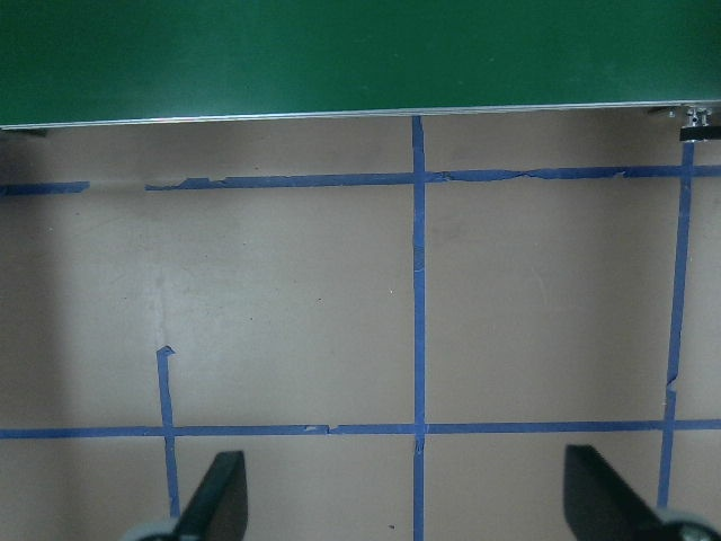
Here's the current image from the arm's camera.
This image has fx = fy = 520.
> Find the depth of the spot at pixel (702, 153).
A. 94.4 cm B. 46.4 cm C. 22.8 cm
B.
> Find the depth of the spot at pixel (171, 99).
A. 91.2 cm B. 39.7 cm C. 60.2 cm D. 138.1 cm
B.
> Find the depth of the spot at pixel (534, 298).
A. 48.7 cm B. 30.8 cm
A.
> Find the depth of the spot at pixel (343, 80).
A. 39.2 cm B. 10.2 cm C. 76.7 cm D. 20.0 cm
A.
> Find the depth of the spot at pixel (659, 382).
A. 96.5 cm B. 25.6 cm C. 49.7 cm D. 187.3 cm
C.
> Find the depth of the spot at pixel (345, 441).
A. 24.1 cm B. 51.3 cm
B.
